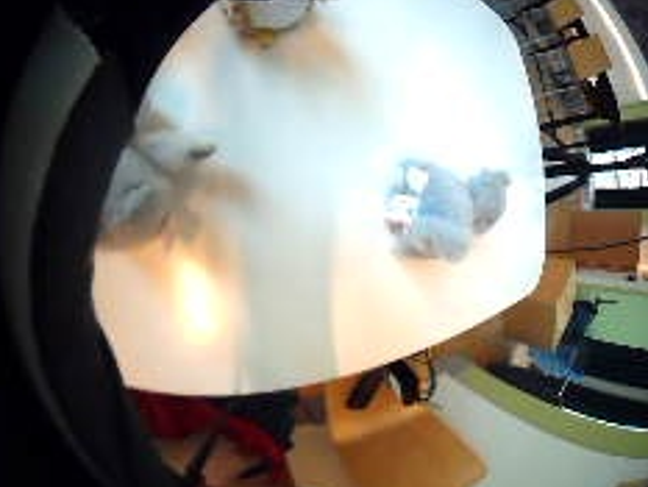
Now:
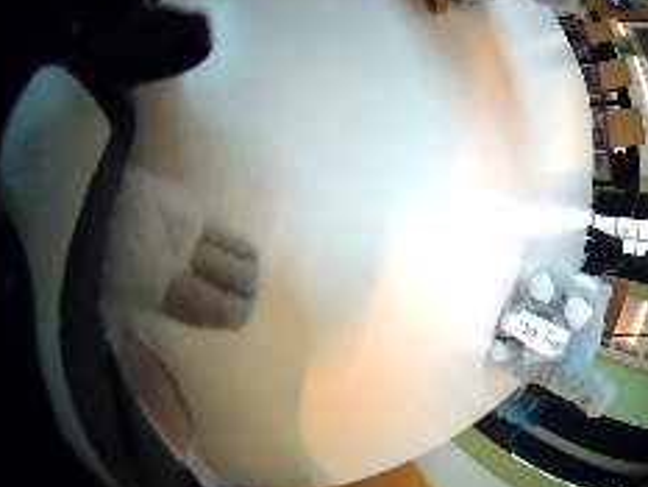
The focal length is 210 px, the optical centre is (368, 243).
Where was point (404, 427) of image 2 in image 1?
[328, 317]
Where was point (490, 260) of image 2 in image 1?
[343, 169]
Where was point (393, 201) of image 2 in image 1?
[249, 152]
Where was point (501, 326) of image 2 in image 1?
[390, 217]
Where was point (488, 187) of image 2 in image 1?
[319, 125]
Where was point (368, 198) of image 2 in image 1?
[235, 155]
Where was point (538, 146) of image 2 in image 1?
[379, 82]
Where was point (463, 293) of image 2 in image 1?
[323, 194]
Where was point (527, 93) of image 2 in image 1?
[356, 51]
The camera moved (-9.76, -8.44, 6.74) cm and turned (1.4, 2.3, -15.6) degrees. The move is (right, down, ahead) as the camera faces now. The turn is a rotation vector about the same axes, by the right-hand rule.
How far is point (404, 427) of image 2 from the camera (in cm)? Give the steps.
Same point in image 1: (328, 317)
Lens distortion: too large to triangulate
Depth ≈ 13.4 cm
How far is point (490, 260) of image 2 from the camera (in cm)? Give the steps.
Same point in image 1: (343, 169)
Lens distortion: too large to triangulate
Depth ≈ 13.2 cm
